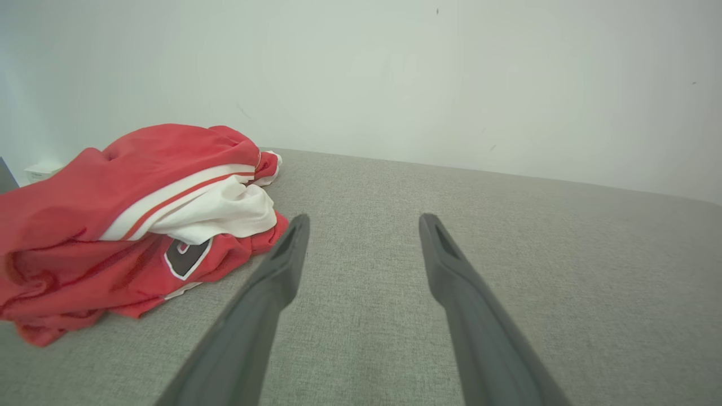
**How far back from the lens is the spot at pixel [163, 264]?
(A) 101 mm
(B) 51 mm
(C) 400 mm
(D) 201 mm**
D

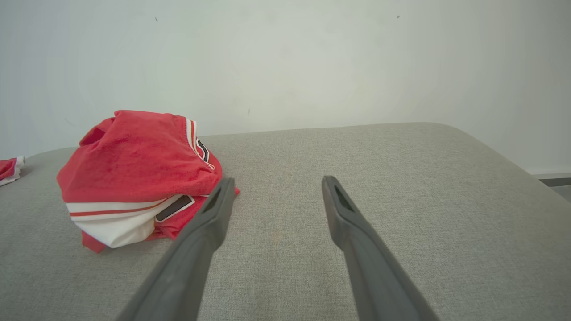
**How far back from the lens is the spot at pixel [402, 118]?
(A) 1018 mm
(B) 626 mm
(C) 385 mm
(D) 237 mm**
B

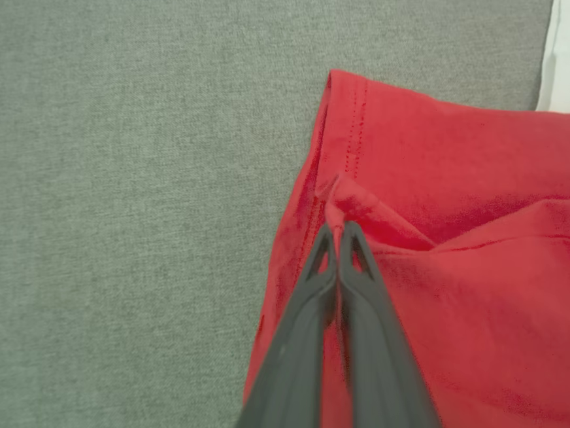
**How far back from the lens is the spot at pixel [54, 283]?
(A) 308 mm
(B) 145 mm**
B

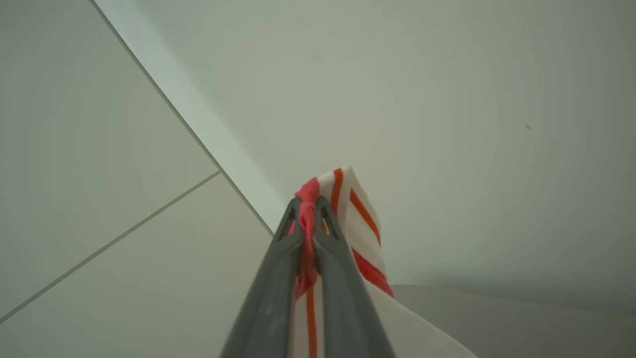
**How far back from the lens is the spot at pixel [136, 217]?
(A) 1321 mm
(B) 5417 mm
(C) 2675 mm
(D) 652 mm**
D

